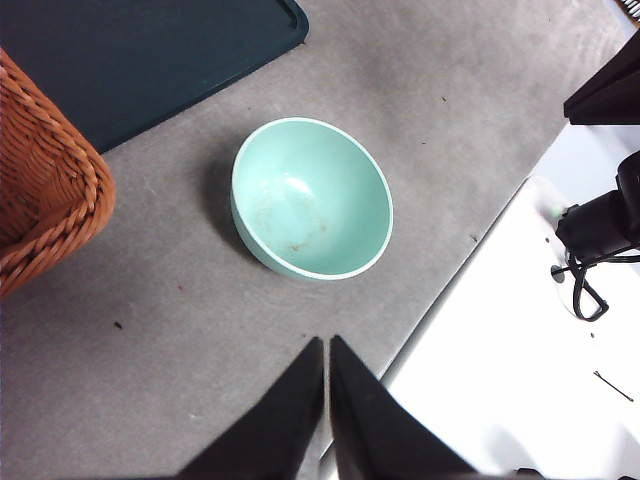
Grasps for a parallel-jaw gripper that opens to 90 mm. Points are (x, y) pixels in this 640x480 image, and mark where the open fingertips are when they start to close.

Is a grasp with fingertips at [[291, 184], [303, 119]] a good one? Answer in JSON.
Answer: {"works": true}

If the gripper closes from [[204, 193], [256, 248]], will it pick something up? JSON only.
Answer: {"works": false, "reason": "finger_hits_object"}

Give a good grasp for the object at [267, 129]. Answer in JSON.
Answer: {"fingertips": [[191, 219], [266, 221]]}

